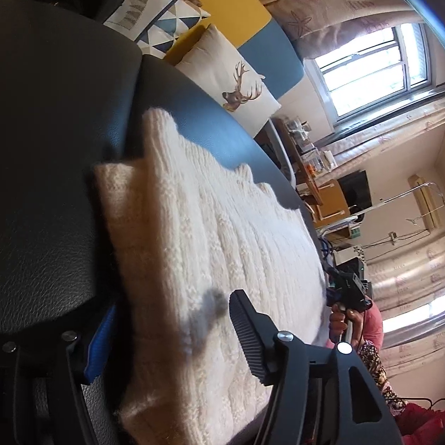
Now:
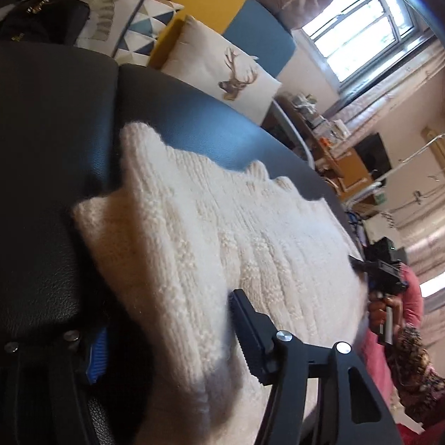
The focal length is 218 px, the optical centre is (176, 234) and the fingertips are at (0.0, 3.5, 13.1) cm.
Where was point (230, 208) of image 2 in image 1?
[225, 198]
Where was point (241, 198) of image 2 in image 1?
[232, 192]
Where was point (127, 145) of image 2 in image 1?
[152, 127]
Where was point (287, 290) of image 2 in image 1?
[267, 273]
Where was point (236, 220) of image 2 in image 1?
[229, 207]
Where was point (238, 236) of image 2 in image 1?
[232, 220]
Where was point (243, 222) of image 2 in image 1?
[235, 210]
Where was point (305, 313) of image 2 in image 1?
[277, 297]
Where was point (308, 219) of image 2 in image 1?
[283, 223]
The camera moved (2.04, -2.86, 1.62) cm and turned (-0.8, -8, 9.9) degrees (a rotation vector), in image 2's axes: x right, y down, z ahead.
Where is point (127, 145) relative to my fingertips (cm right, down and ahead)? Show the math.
Match in image 1: (152, 127)
Lens distortion: significant, but it mostly cancels in the depth
Without the rotation = (152, 127) rotated by (0.8, 8, -9.9) degrees = (164, 128)
Disparity in x = 164 - 127 = 37 px
Pixels from centre = 164 - 176 = -12 px
Depth = (focal length · move right - pixels from centre · move ahead) / disparity = (218 · 2.04 - (-12) · 1.62) / 37 = (444.72 - (-19.44)) / 37 = 464.16 / 37 = 12.5 cm
Right of the camera ≈ -3.0 cm
Down from the camera ≈ -5.6 cm
From the fingertips = (right, down, depth) - fingertips = (-3.0, -5.6, 12.5) - (0.0, 3.5, 13.1) = (-3.0, -9.1, -0.6) cm
If I closed now, would that point be between the fingertips? no
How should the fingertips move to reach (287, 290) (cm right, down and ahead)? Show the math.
Match in image 1: (267, 273)
Lens distortion: too large to triangulate
Estimated depth ≈ 14.4 cm
Right of the camera ≈ 8.3 cm
Down from the camera ≈ 4.2 cm
From the fingertips = (right, down, depth) - fingertips = (8.3, 4.2, 14.4) - (0.0, 3.5, 13.1) = (8.3, 0.7, 1.3) cm
If I closed now, would that point be between the fingertips? no
